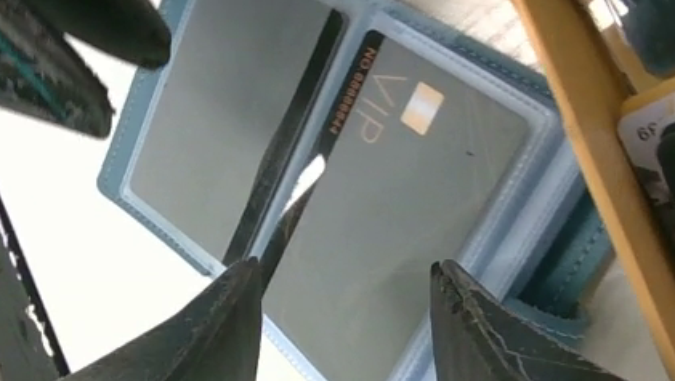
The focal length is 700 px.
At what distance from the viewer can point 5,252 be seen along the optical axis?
0.974 feet

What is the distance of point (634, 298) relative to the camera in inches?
6.05

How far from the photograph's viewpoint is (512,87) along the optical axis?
154 mm

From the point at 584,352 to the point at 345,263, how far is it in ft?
0.20

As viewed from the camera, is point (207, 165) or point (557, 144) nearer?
point (557, 144)

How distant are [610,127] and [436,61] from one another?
48 millimetres

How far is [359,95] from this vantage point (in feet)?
0.59

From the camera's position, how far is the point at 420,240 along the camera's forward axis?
6.57 inches

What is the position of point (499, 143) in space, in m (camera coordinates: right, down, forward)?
(0.036, -0.011, 0.155)

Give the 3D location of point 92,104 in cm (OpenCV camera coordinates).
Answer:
(-5.3, -1.8, 15.0)

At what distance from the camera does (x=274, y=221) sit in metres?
0.20

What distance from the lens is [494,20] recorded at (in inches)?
6.75

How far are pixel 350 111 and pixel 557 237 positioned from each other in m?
0.06

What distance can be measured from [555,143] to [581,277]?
0.03 meters

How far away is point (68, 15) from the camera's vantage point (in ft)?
0.56

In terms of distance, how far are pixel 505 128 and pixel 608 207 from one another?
0.04 m

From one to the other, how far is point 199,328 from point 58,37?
76 millimetres

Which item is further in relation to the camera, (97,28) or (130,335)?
(130,335)

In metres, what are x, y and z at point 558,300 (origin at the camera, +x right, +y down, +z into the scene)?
(0.051, 0.025, 0.157)

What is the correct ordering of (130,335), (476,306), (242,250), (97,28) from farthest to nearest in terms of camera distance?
(130,335) → (242,250) → (97,28) → (476,306)

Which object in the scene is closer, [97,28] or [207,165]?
[97,28]

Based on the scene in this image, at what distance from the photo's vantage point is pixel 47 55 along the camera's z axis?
0.465 ft

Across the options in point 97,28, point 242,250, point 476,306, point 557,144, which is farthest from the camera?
point 242,250
